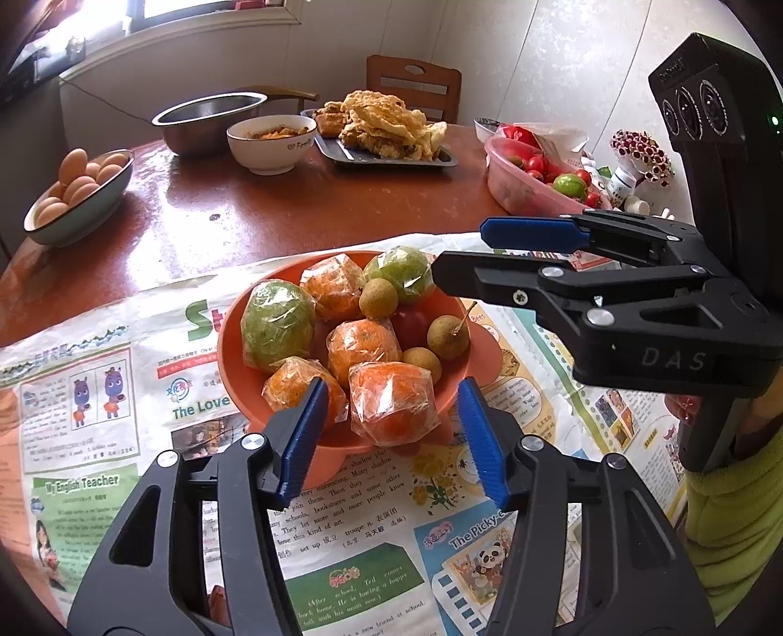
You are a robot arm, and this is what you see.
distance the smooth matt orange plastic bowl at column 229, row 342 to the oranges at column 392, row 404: 10.1 centimetres
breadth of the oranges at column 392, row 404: 3.5 centimetres
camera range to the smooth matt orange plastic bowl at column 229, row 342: 15.2 centimetres
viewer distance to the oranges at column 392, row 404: 11.4 centimetres
